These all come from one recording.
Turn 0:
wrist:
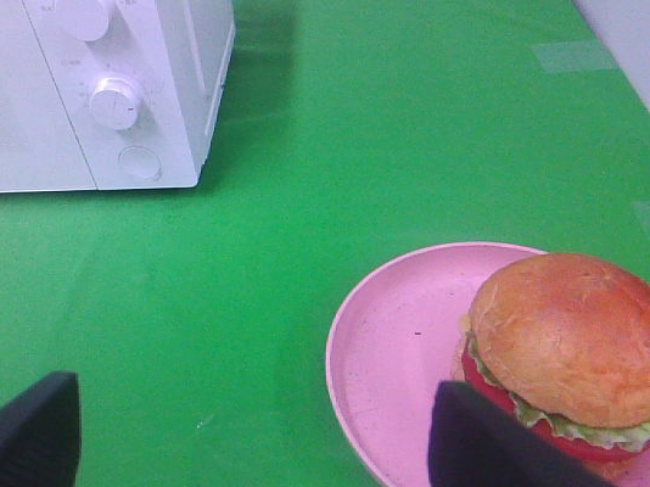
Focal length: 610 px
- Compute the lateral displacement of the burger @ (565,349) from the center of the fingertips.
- For the burger @ (565,349): 14.6cm to the right.
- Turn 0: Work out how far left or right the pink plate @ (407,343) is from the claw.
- I'd say 10.5cm to the right.
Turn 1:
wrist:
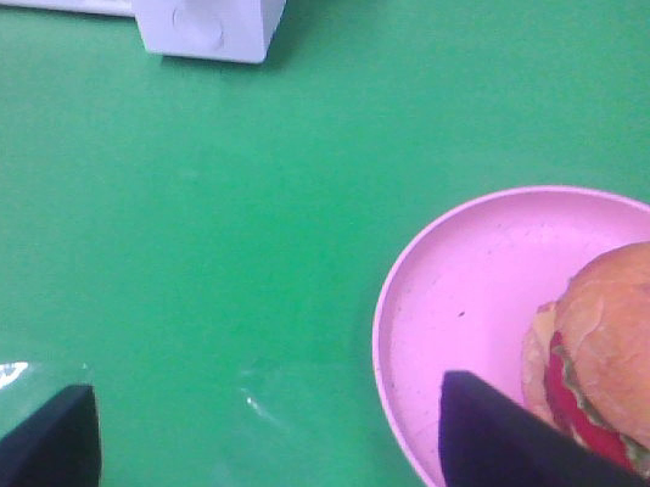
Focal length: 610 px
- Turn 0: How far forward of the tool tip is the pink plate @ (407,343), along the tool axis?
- Estimated 26.3cm.
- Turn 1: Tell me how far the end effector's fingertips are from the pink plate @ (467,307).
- Roughly 26.6cm.
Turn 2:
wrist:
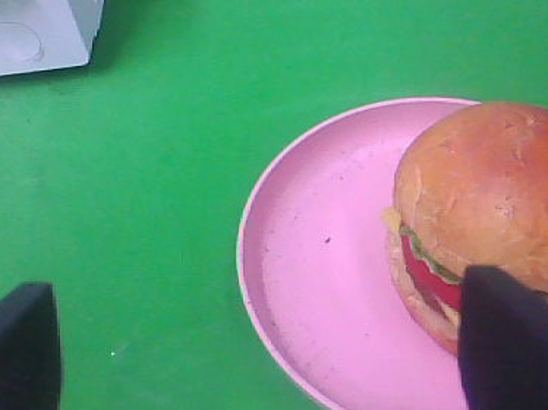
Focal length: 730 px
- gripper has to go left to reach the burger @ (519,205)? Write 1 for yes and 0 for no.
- 0
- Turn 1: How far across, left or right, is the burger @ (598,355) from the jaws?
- Something like 14.7cm to the right.
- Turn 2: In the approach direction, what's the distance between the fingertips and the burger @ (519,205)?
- I'd say 16.9cm.
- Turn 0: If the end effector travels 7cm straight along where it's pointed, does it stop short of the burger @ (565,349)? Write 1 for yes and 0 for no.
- 1
